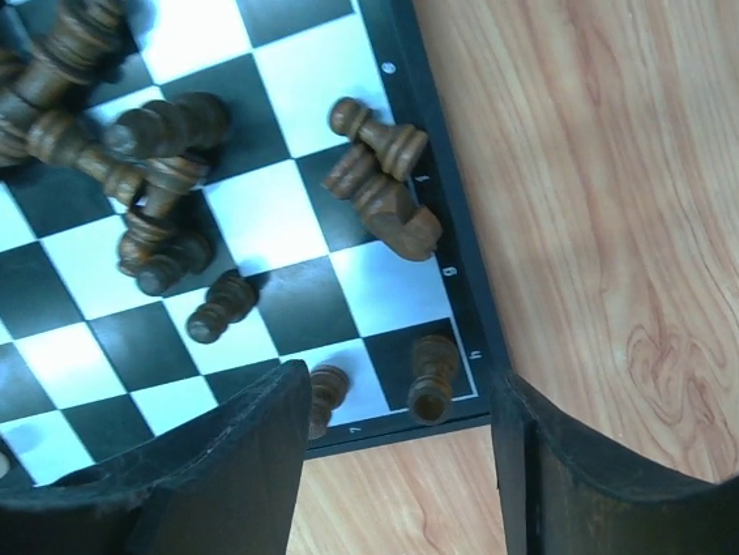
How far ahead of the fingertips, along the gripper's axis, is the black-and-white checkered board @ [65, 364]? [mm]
Roughly 36 millimetres ahead of the tips.
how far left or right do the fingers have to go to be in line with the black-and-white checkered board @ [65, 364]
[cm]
Roughly 12.8 centimetres to the left.
